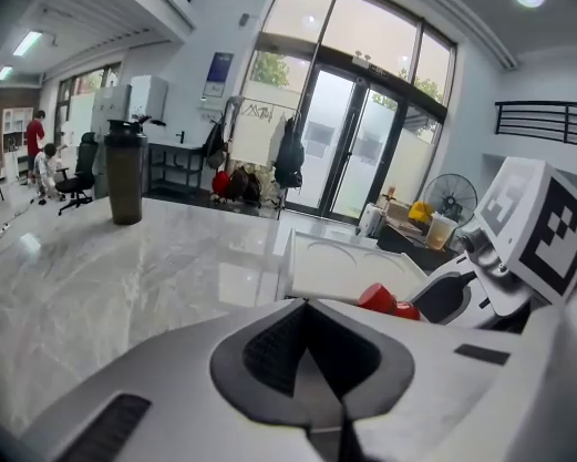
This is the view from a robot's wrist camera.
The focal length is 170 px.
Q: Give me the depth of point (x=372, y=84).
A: 1.89 meters
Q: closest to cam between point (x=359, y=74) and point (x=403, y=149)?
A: point (x=359, y=74)
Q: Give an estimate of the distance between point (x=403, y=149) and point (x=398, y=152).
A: 0.14 meters
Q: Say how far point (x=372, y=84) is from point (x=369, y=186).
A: 1.73 meters
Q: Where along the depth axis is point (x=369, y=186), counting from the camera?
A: 2.67 meters
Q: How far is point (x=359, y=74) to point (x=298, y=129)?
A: 1.34 meters
